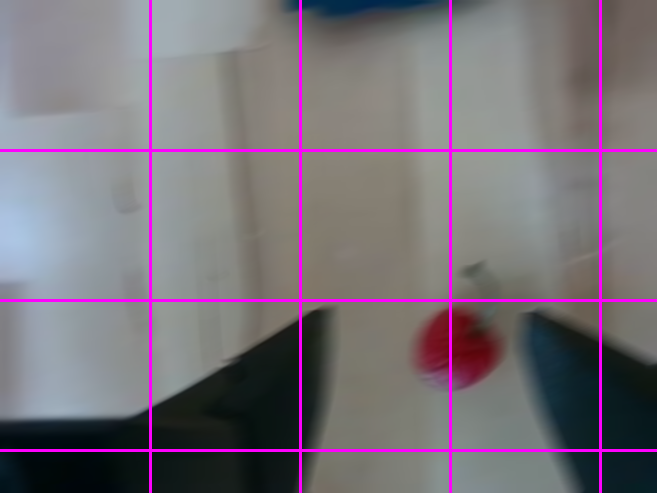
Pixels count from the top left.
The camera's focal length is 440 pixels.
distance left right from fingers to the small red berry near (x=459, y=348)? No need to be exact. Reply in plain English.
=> 11 mm to the right to line up with the small red berry near (x=459, y=348).
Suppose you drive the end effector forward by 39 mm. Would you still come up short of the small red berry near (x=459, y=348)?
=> nope
